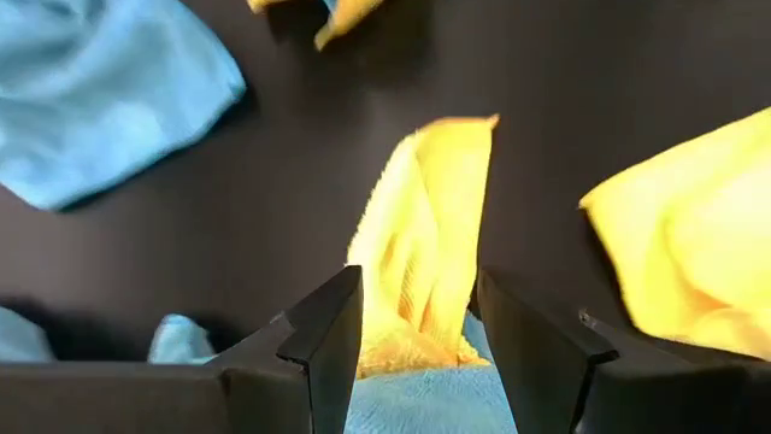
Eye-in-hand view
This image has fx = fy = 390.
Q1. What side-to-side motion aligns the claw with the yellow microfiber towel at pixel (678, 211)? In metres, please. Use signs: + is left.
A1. -0.127

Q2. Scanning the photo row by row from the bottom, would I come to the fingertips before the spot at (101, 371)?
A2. no

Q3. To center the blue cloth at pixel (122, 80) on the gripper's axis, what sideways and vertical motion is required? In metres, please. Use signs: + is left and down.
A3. +0.188, -0.056

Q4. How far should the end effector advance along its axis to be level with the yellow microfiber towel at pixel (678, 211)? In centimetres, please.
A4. 7.8

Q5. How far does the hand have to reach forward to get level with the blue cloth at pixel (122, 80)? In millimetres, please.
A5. 176

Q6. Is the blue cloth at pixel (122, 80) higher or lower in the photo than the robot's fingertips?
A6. higher

